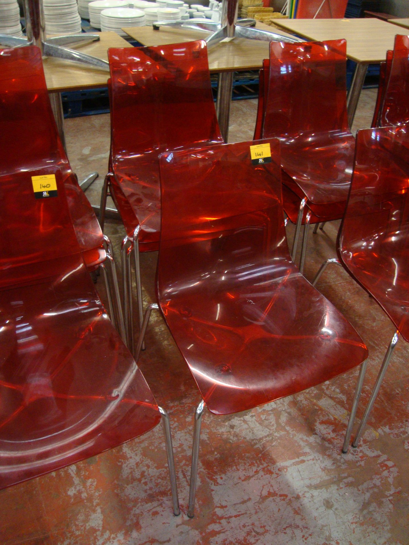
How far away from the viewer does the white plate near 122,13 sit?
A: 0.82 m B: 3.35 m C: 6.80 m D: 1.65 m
B
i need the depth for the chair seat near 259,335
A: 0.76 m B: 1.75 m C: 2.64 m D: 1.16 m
B
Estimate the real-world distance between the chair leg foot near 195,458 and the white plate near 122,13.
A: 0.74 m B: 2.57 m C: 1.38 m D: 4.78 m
B
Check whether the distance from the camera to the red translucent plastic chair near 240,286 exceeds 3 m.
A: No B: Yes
A
